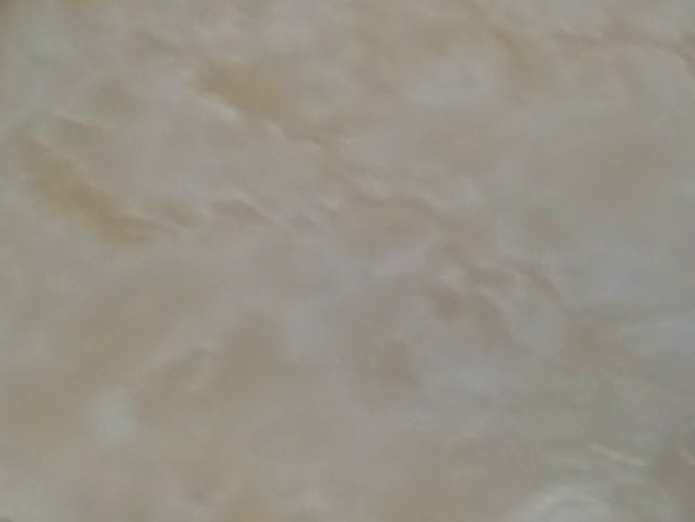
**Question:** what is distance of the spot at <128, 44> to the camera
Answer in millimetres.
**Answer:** 325 millimetres

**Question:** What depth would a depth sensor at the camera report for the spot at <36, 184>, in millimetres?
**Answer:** 306 millimetres

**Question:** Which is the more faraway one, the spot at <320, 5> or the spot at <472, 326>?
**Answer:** The spot at <320, 5>

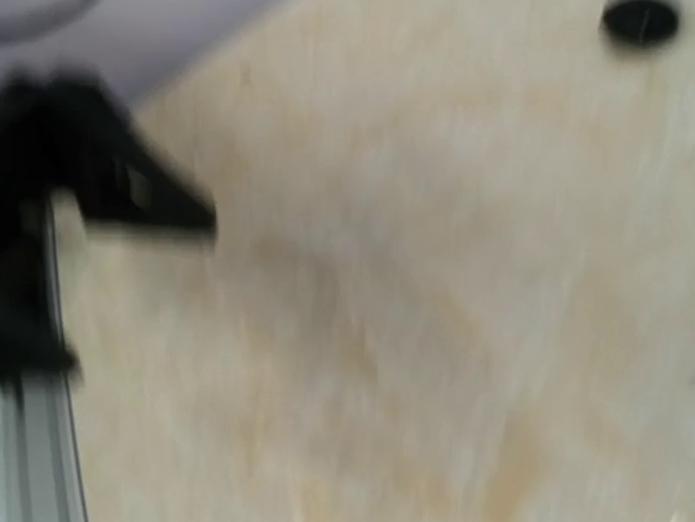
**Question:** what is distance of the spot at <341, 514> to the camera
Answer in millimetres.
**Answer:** 302 millimetres

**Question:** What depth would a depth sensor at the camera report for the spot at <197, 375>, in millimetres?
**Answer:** 402 millimetres

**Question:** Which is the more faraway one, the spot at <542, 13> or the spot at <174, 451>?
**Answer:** The spot at <542, 13>

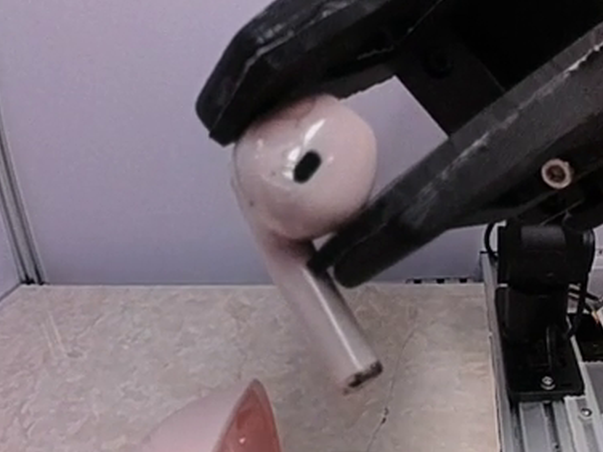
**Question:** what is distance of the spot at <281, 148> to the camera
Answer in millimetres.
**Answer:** 60 millimetres

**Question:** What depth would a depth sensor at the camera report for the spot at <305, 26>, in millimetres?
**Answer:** 58 millimetres

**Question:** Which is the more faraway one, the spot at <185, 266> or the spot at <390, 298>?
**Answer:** The spot at <185, 266>

